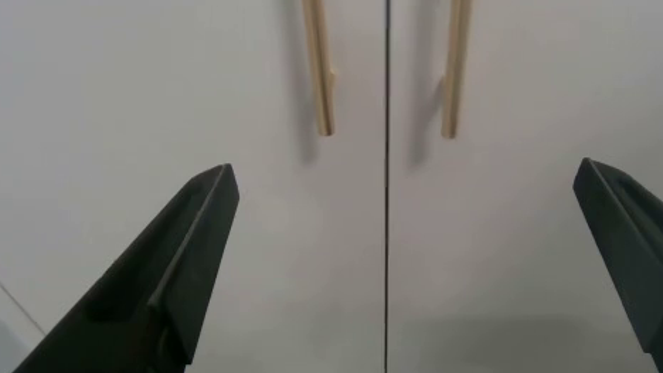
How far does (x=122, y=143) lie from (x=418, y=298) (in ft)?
0.940

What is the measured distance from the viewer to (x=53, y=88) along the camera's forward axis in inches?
12.05

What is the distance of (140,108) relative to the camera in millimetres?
312

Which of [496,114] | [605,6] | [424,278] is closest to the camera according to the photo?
[605,6]

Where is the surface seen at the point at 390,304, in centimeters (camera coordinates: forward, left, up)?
(45.1, -5.8, -11.6)

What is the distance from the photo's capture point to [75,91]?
0.307m

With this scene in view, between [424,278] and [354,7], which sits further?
[424,278]

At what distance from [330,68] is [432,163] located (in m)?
0.102

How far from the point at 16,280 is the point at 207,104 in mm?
285

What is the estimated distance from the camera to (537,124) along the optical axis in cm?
29.9

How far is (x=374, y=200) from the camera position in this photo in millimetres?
357

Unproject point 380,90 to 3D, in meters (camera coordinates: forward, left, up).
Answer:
(0.292, -0.031, 0.060)

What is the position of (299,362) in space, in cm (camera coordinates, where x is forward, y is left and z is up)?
(53.7, 3.6, -20.3)

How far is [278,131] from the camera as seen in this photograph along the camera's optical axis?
1.040ft

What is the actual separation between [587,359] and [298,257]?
36.9cm

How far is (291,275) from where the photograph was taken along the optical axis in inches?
16.72

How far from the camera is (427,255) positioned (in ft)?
1.303

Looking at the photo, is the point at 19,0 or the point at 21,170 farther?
the point at 21,170

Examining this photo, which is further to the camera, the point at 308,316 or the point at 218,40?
the point at 308,316

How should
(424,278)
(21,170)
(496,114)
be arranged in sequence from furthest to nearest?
(424,278), (21,170), (496,114)

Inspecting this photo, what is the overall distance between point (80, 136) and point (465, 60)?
0.847 ft

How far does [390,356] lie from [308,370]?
0.337ft

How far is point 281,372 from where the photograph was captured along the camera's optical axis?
1.830 feet
